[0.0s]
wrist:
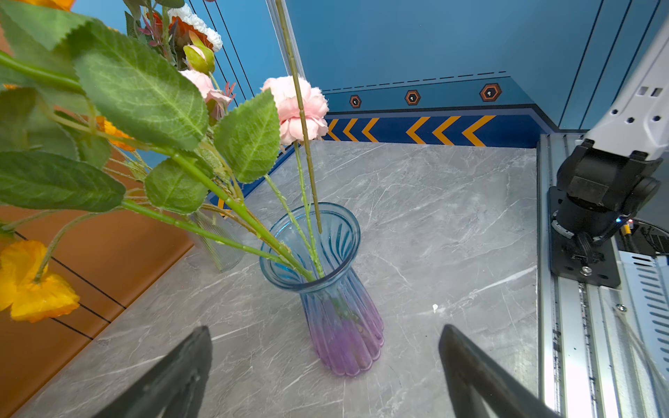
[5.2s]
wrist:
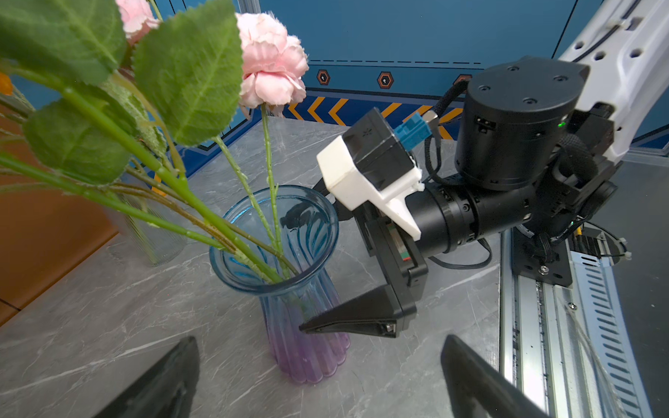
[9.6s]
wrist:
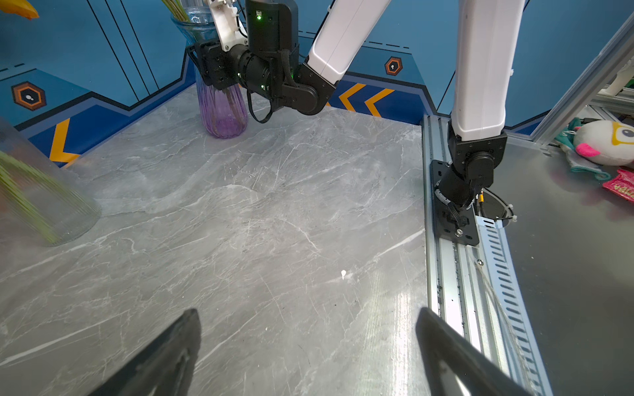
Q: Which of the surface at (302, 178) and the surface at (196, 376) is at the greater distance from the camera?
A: The surface at (302, 178).
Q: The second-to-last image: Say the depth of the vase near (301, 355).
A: 26.0 centimeters.
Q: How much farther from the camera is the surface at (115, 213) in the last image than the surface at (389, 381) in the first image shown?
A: 7.1 centimeters.
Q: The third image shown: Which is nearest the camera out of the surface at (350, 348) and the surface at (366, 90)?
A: The surface at (350, 348).
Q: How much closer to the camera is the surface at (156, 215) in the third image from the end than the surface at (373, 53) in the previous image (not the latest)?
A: 51.5 centimeters.
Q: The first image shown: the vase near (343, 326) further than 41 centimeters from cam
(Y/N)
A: N.
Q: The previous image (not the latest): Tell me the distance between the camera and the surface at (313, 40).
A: 71.9 centimeters.
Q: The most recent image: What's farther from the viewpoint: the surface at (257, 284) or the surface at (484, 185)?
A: The surface at (484, 185).
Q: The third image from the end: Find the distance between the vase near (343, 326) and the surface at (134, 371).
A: 42.0 centimeters.
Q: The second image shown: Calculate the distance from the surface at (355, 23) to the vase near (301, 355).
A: 71.9 centimeters.
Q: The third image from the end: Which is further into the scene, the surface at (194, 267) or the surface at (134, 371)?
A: The surface at (194, 267).
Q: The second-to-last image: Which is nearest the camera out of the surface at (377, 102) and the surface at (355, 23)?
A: The surface at (355, 23).
